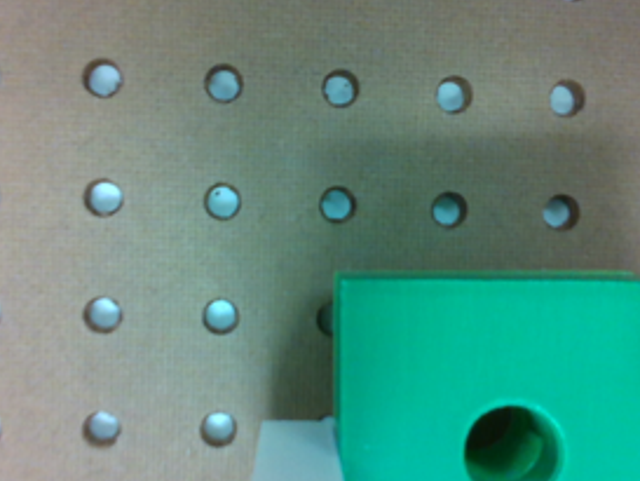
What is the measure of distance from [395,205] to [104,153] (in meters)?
0.064

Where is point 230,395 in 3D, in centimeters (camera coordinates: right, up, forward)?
(-2.0, -3.5, 16.0)

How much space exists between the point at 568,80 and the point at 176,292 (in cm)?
9.9

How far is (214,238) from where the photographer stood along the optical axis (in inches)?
6.24

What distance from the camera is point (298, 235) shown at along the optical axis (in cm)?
16.0

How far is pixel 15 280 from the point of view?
156 mm

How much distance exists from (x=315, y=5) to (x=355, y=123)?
2.6 cm

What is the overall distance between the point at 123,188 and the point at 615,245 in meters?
0.111

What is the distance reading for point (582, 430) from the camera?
3.6 centimetres

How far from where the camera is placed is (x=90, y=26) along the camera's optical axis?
15.5 centimetres

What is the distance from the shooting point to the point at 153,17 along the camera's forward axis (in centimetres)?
15.5

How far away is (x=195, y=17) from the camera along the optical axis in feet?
0.511

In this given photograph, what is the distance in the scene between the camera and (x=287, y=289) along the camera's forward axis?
0.160 metres

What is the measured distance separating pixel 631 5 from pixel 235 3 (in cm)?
8.8

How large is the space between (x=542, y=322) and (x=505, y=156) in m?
0.126

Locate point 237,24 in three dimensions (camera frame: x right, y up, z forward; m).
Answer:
(-0.018, 0.046, 0.157)

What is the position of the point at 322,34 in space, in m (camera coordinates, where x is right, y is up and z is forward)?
(0.001, 0.045, 0.158)

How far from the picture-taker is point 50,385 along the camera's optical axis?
158mm
